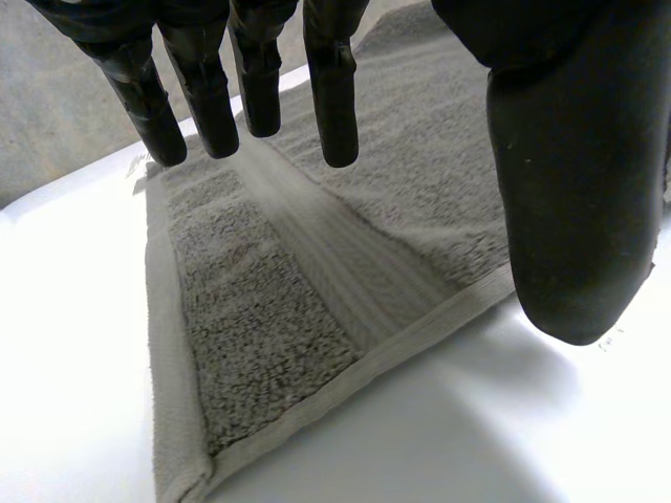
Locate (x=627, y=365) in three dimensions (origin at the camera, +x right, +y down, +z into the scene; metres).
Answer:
(0.113, 0.043, 0.159)

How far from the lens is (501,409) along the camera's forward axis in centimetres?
15.9

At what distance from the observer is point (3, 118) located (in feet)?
1.781

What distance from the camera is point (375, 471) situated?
15.4cm

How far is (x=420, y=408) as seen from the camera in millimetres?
167

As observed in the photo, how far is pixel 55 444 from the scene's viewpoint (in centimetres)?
20.7

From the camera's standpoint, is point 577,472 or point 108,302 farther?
point 108,302

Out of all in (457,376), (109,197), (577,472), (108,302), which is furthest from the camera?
(109,197)

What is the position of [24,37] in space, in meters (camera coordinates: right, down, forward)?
(-0.394, -0.275, 0.516)

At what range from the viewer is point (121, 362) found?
0.237 meters

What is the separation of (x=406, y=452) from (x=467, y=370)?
43mm

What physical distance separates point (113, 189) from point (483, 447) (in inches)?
18.34

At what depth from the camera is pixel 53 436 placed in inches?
8.32

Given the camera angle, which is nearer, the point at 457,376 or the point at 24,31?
the point at 457,376

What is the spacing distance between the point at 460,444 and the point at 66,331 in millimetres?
256

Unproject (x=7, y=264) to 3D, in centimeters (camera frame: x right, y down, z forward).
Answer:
(-31.2, 0.9, 38.7)

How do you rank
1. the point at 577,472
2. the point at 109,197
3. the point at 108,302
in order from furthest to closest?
the point at 109,197 → the point at 108,302 → the point at 577,472

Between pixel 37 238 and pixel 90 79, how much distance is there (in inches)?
10.50

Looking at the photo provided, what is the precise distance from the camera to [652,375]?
0.506 ft

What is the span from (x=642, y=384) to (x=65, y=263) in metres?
0.399

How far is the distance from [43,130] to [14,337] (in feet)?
1.337

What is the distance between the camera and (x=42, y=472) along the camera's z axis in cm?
19.6
